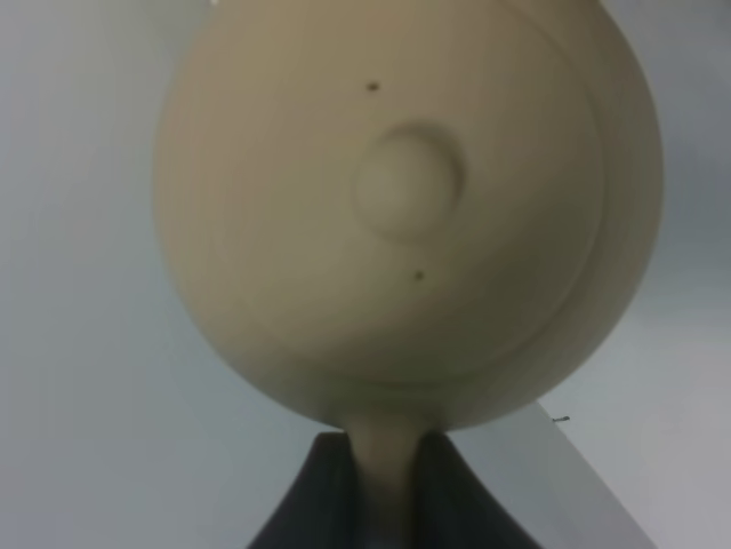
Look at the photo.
How much distance lies between the surface at (687,81) and the surface at (118,515), point to point?
=> 23.2 cm
Guess how far the surface at (200,428) is from the lens.
=> 25.2 cm
How far does the camera sit from the surface at (687,81)?
=> 16.3 cm
